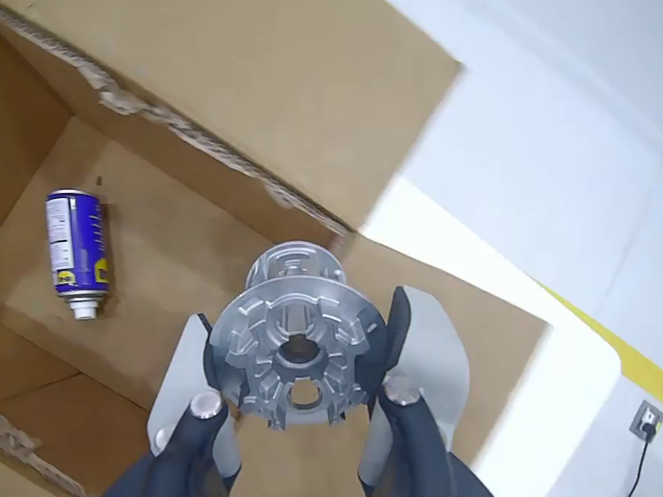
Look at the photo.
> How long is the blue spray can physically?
approx. 11.7 centimetres
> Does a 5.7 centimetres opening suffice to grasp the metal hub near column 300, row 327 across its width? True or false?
true
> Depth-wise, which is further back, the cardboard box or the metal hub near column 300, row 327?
the cardboard box
